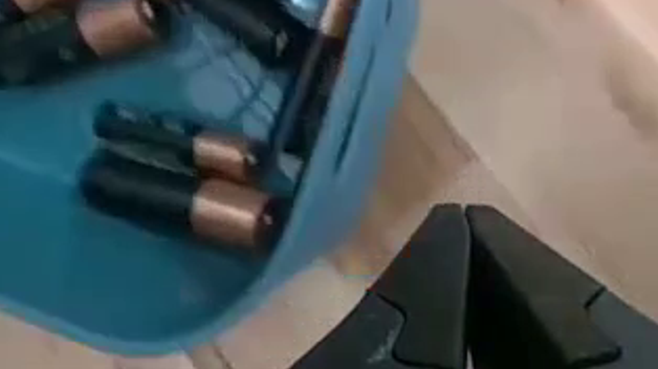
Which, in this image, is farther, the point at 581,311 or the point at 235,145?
the point at 235,145

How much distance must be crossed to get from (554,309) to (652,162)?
90 millimetres

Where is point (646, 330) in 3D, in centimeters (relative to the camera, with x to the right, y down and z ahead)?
(3.1, 1.4, 6.4)

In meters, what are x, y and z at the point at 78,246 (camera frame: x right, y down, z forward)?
(-0.059, 0.014, 0.171)

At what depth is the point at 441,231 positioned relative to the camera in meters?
0.093

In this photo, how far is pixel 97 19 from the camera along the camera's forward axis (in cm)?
17.3

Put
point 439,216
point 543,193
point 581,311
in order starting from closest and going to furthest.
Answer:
1. point 581,311
2. point 439,216
3. point 543,193

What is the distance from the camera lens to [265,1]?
0.165m

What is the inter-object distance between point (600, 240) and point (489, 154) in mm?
31

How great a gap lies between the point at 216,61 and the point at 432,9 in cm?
5.6

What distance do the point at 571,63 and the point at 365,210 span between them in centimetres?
6.0

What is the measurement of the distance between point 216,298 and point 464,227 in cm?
8.7

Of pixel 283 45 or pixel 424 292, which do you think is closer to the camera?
pixel 424 292

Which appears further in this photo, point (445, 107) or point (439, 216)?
point (445, 107)

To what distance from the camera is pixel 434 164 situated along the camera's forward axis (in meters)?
0.160

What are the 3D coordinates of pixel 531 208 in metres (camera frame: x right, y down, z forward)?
(0.046, 0.005, 0.152)

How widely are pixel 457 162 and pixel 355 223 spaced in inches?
1.12

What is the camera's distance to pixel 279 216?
16.2cm

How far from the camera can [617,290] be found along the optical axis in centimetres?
14.5

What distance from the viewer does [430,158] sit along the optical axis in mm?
161

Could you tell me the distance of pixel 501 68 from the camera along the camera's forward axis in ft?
0.510

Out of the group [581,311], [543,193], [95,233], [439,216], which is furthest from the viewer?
[95,233]

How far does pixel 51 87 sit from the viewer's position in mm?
186
